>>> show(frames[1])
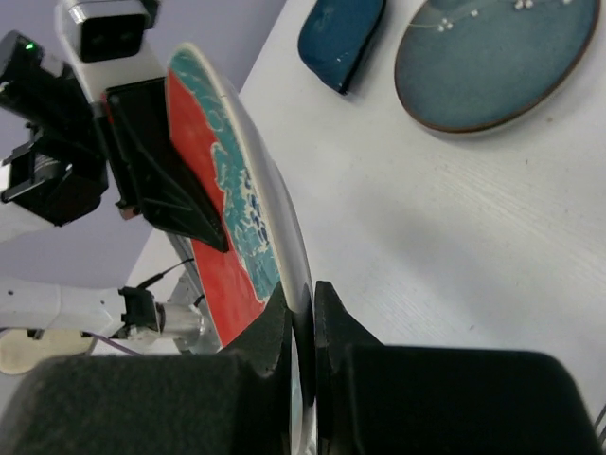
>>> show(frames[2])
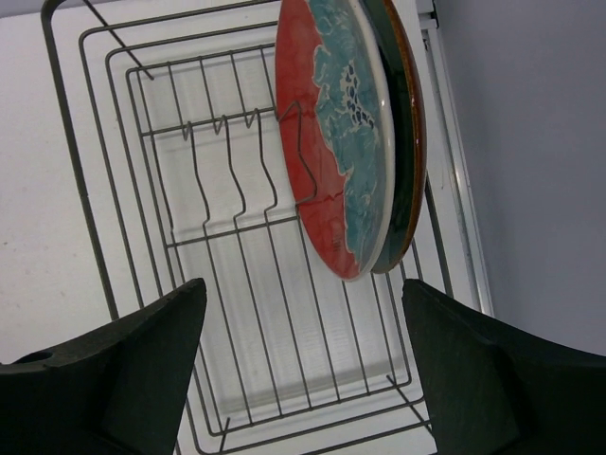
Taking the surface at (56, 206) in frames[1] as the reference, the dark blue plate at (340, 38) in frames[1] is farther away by 0.221 meters.
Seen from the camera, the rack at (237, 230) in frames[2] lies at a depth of 0.380 meters.
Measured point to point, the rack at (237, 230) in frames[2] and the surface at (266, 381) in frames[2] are 0.159 meters apart.
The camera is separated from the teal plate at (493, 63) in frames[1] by 0.415 meters.
